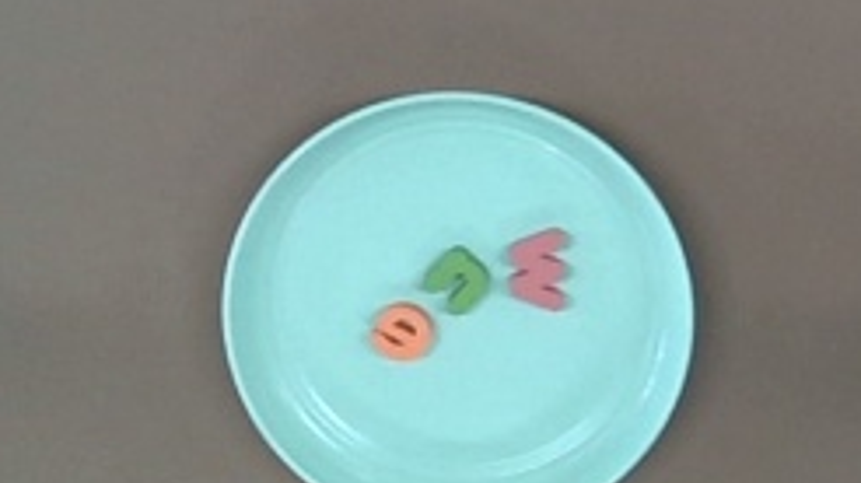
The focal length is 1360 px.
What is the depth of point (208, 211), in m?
0.591
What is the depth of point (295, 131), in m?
0.582
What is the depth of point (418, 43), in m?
0.571
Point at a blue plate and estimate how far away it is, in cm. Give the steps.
Position in the image: (397, 236)
Edges: (225, 315), (691, 315)
Size in pixels = 691 - 225 = 466 px
Actual size ≈ 19.7 cm
Distance = focal length · actual size / size in pixels = 1360 · 19.7 / 466 = 57.5 cm
